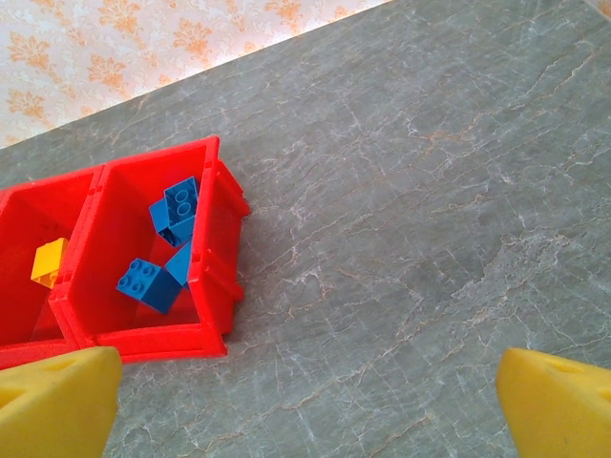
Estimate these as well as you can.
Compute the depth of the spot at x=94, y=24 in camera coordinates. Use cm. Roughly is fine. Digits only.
50
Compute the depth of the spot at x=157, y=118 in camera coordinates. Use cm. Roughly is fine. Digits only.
51
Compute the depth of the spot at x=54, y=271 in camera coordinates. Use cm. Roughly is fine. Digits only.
37
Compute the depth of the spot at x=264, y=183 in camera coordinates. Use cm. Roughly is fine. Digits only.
39
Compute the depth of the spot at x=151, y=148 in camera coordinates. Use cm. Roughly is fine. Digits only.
48
